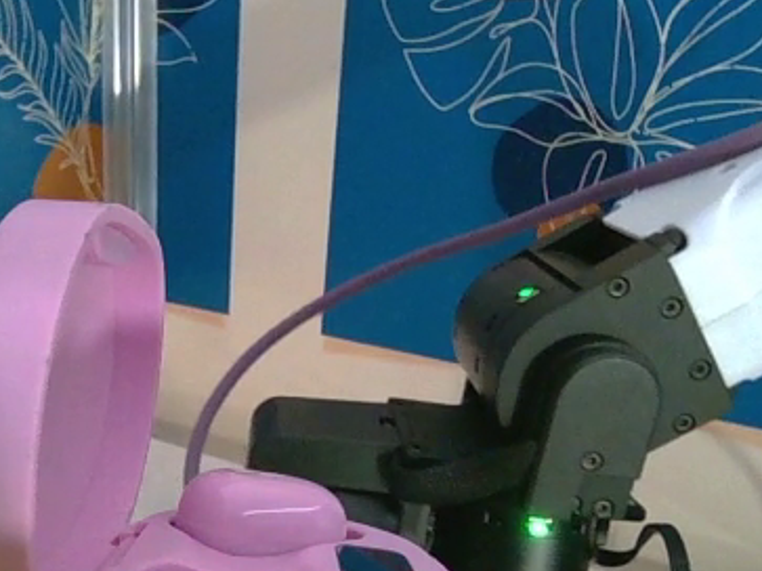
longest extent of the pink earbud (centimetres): 2
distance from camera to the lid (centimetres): 8
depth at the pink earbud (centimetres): 9
